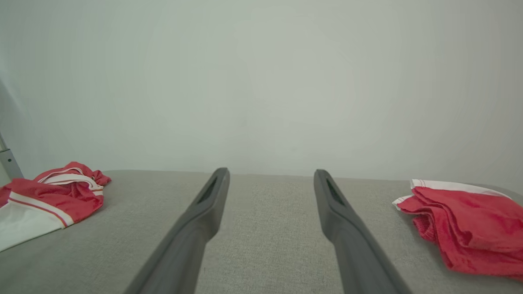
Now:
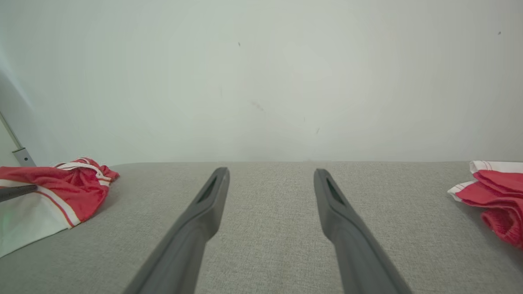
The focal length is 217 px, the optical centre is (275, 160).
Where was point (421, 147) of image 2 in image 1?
[385, 167]
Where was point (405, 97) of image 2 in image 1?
[372, 125]
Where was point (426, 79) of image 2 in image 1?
[388, 111]
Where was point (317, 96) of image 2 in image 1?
[298, 118]
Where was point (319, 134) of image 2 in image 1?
[298, 152]
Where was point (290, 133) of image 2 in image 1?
[272, 150]
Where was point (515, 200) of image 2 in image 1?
[431, 208]
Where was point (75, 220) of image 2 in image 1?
[69, 220]
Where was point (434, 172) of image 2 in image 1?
[386, 188]
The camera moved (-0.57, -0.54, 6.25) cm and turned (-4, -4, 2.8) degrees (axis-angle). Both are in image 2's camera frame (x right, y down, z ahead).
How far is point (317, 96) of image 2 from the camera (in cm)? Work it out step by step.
Same point in image 1: (298, 118)
Lens distortion: small
Corrected for the turn = (298, 118) rotated by (4, 4, -2.8) degrees = (311, 100)
Disparity in x = 311 - 317 = -6 px, too small to triangulate
Depth ≈ 55.6 cm
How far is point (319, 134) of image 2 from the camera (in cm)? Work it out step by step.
Same point in image 1: (298, 152)
Lens distortion: small
Corrected for the turn = (298, 152) rotated by (4, 4, -2.8) degrees = (313, 135)
Disparity in x = 313 - 319 = -6 px, too small to triangulate
Depth ≈ 59.6 cm
